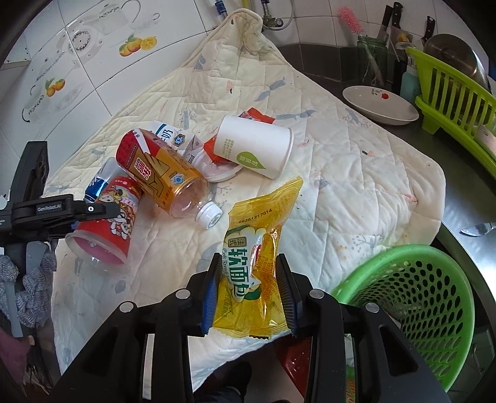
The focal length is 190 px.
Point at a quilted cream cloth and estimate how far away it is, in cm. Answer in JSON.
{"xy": [372, 193], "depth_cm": 19.7}
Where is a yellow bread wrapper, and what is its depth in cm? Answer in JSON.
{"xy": [248, 308], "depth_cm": 10.6}
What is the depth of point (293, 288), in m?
0.082
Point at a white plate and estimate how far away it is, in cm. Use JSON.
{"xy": [381, 105], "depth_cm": 31.4}
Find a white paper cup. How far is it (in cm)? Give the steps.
Pixel: (260, 146)
Opposite edges: (217, 133), (289, 156)
Size in pixels = √((289 − 217)² + (156 − 133)²) = 76 px
Real size ≈ 8.3 cm
Distance = focal length × real size / size in pixels = 190 × 8.3 / 76 = 20.8 cm
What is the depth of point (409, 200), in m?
0.180
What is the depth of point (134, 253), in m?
0.236
